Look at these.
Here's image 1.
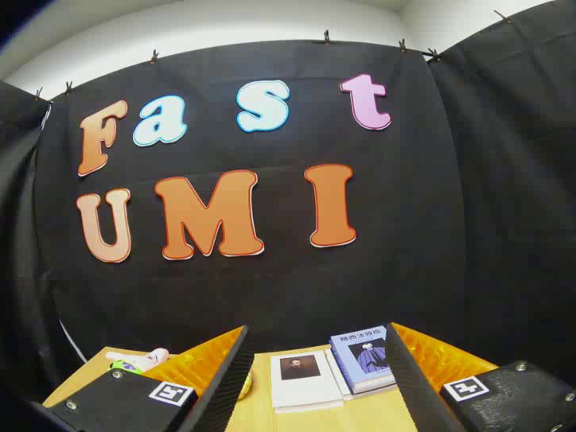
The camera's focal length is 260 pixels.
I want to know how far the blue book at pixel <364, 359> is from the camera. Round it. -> Roughly 19in.
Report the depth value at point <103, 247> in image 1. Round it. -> Roughly 32in.
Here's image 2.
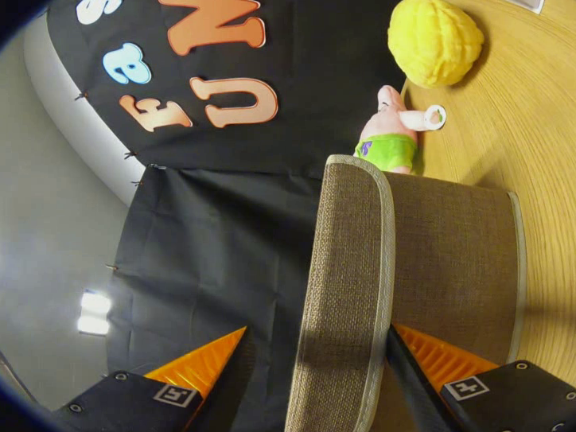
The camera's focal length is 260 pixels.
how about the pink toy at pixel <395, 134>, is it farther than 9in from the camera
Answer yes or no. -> Yes.
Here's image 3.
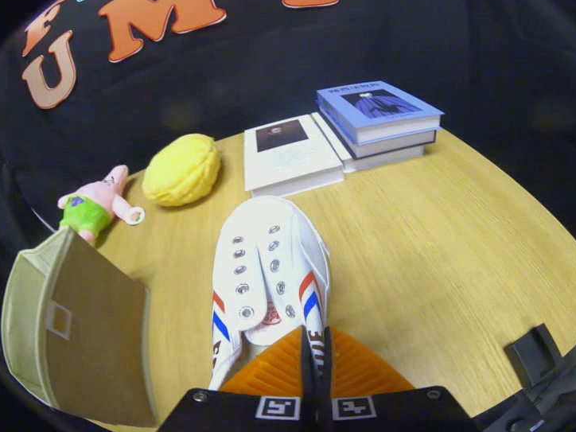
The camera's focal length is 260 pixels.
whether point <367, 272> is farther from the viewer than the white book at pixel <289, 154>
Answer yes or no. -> No.
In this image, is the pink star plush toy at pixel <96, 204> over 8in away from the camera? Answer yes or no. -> Yes.
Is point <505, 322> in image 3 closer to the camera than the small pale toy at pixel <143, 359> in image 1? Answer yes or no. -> Yes.
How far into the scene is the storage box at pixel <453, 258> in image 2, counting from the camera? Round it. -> Roughly 6in.
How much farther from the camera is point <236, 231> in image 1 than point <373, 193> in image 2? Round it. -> 26in.
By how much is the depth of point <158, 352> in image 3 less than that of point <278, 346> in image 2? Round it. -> 24in.
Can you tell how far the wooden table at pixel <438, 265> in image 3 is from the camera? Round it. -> Roughly 10in.
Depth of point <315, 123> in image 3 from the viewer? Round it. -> Roughly 22in.
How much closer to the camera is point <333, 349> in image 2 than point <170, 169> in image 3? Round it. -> 12in.
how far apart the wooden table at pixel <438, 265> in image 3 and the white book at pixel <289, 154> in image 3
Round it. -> Roughly 13in.
